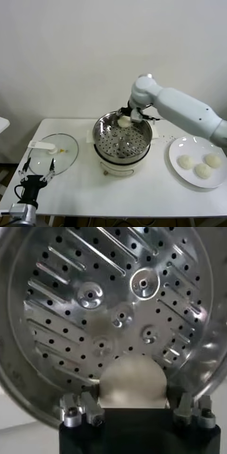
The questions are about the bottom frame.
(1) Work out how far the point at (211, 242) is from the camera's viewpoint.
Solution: Its depth is about 25.0 cm.
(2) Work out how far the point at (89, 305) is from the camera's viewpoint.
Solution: Its depth is about 26.9 cm.
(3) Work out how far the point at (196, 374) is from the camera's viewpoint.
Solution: Its depth is about 29.8 cm.
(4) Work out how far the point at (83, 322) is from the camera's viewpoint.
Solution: Its depth is about 27.7 cm.
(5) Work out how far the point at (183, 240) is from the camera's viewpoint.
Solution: Its depth is about 25.7 cm.
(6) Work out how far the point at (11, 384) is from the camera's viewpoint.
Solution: Its depth is about 21.9 cm.
